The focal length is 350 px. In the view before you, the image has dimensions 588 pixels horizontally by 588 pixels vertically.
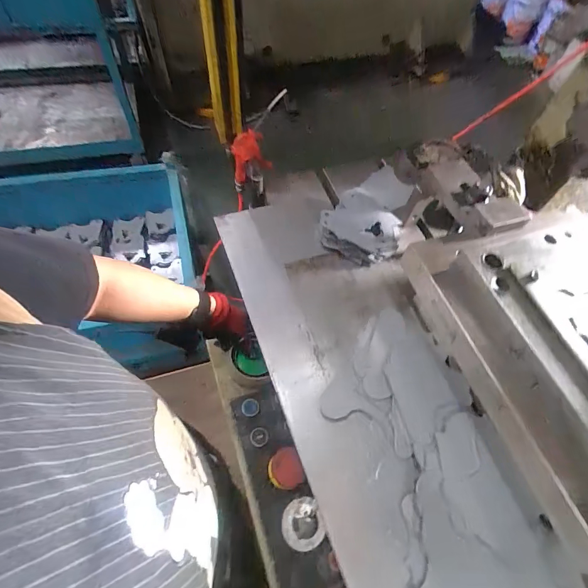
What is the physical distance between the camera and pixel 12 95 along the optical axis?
207.1 centimetres

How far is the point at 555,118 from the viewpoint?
78.6 cm

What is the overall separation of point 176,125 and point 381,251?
2312mm

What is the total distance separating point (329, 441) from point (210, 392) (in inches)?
33.51

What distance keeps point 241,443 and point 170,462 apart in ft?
1.036

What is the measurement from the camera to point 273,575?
488 millimetres

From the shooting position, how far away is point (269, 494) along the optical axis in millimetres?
547

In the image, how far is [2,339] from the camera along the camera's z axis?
0.725 ft

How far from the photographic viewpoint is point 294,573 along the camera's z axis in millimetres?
496

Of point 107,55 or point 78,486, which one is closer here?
point 78,486

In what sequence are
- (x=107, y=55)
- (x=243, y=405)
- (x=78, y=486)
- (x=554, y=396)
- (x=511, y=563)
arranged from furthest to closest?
(x=107, y=55)
(x=243, y=405)
(x=511, y=563)
(x=554, y=396)
(x=78, y=486)

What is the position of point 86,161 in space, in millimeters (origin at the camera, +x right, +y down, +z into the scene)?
(-1106, -706, 1915)

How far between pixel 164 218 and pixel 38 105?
4.172 ft

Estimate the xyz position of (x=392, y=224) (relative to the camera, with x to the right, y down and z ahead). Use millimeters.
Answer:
(196, -136, 688)

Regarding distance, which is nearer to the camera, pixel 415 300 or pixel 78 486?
pixel 78 486

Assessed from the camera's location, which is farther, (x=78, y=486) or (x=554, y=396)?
(x=554, y=396)

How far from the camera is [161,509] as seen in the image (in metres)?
0.241

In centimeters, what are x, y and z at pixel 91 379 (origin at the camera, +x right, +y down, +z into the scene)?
(-15.0, 6.3, 26.1)

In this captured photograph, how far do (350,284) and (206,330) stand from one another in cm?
27.7

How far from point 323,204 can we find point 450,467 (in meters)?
0.530

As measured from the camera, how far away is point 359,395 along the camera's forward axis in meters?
0.539

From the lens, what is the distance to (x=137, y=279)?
17.69 inches

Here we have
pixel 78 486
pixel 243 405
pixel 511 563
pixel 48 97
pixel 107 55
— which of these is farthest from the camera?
pixel 48 97
